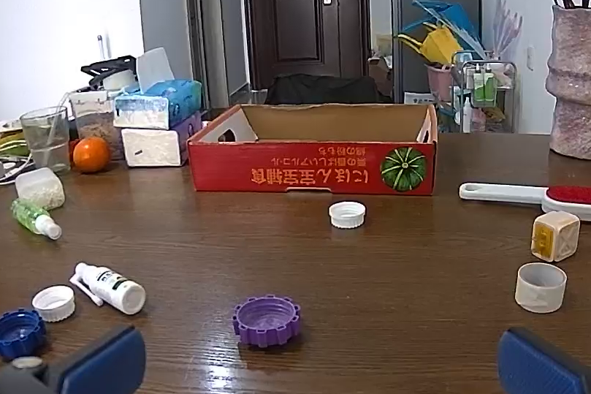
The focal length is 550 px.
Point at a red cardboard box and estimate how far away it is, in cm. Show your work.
Position in the image: (364, 148)
Opposite edges: (188, 149), (435, 149)
Apparent span = 435 − 188 = 247 px
Real span ≈ 32.2 cm
Distance from the camera = focal length × real span / apparent span = 550 × 32.2 / 247 = 71.7 cm
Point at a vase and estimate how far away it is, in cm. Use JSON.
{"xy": [587, 58], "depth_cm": 73.1}
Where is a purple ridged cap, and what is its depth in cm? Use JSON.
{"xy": [267, 319], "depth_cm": 43.4}
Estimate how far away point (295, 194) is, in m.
0.709
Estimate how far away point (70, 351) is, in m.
0.410
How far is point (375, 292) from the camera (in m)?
0.483
